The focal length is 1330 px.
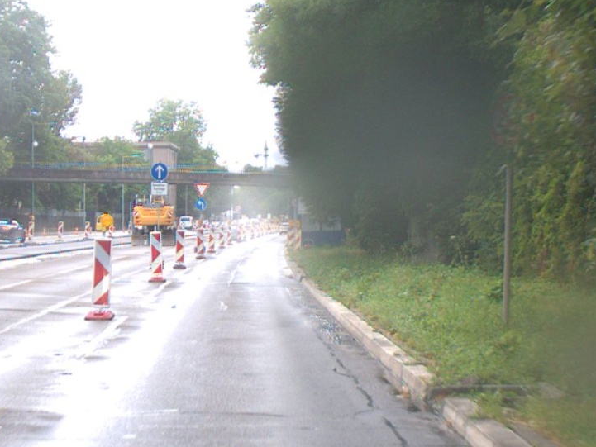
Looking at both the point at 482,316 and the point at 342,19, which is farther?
the point at 342,19

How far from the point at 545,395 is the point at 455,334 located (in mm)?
5516

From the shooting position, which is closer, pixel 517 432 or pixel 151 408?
pixel 517 432

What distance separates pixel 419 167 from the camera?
33577 millimetres

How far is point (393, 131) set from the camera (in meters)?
33.4

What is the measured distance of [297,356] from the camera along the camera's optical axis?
15.6 metres

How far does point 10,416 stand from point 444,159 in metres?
24.7

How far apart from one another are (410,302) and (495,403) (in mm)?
9380

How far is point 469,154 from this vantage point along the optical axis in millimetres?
33699

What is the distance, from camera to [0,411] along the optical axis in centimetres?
1052

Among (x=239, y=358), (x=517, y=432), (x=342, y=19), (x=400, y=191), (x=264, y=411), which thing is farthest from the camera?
(x=400, y=191)

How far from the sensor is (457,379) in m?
12.1

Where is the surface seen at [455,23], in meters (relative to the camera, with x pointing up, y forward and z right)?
(4.51, 31.61, 3.71)

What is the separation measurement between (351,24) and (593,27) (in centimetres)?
2497

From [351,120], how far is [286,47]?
452 centimetres

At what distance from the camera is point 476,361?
1270 centimetres

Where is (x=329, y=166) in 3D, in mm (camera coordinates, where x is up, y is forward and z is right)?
(1874, 46087, 1070)

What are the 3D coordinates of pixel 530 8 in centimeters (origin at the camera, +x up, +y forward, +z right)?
(132, 866, 150)

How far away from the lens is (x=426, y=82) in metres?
33.3

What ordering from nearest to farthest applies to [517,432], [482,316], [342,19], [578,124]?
[578,124], [517,432], [482,316], [342,19]

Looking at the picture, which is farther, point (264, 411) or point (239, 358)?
point (239, 358)

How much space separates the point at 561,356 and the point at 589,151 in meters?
3.92

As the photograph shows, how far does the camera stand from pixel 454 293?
1981 cm
